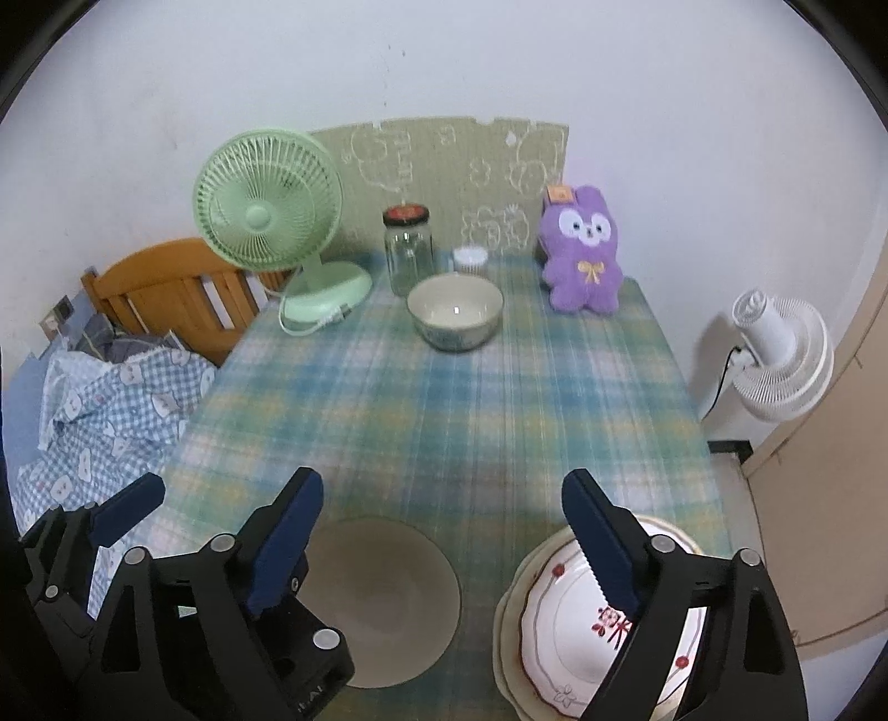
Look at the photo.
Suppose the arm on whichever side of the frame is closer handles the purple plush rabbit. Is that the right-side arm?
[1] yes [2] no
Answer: 1
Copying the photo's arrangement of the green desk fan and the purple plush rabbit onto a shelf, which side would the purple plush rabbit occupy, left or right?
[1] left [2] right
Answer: 2
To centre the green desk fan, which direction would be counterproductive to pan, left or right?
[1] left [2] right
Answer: 2
